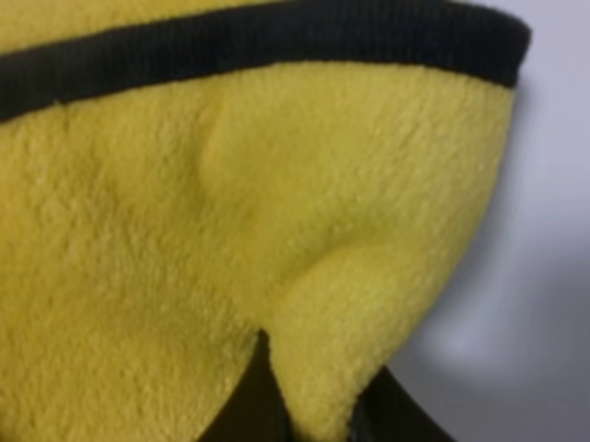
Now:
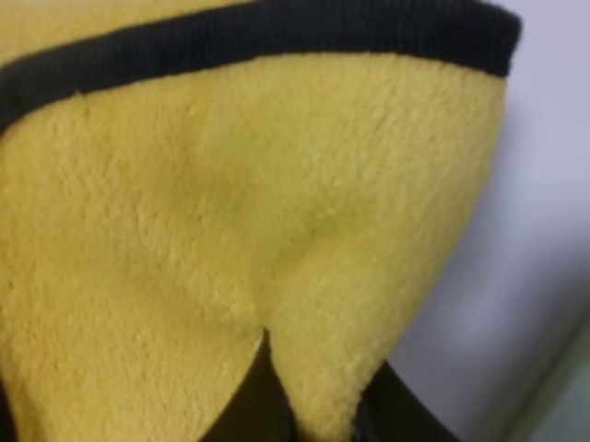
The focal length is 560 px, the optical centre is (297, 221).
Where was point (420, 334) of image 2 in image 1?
[530, 423]
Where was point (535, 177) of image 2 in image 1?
out of view
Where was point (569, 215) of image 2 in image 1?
out of view
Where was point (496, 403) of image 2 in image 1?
out of view
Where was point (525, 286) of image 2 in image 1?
out of view
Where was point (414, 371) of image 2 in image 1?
out of view
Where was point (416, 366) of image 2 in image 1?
out of view
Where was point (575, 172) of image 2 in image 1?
out of view
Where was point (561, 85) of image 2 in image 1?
out of view
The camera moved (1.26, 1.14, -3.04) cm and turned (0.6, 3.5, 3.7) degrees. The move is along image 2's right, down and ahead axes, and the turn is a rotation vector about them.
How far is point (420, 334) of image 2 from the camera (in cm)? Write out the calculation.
Same point in image 1: (530, 423)
Lens distortion: small
Corrected for the turn = (530, 423) rotated by (-0.6, -3.5, -3.7) degrees = (504, 411)
Disparity in x = 504 − 420 = 84 px
Pixels from centre = 504 − 297 = 207 px
Depth = (focal length × move right − pixels from centre × move ahead) ÷ disparity = (560 × 1.26 − 207 × (-3.04)) ÷ 84 = (705.6 − (-629.28)) ÷ 84 = 1334.88 ÷ 84 = 15.9 cm
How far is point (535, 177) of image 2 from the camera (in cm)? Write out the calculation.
Same point in image 1: out of view, so can't triangulate
Depth ≈ 15.2 cm
